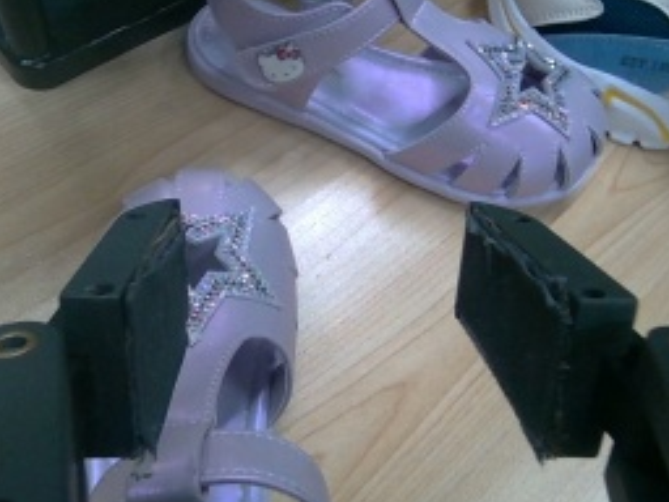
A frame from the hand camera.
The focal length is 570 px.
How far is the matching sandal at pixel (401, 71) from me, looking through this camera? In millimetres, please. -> About 249 mm from the camera.
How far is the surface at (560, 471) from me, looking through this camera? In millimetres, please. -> About 204 mm from the camera.
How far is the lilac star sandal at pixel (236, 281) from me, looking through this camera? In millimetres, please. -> About 156 mm from the camera.
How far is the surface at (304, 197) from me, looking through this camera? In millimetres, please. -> About 229 mm from the camera.
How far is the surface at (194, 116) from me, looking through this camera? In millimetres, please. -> About 234 mm from the camera.
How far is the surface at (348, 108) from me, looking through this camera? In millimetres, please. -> About 235 mm from the camera.
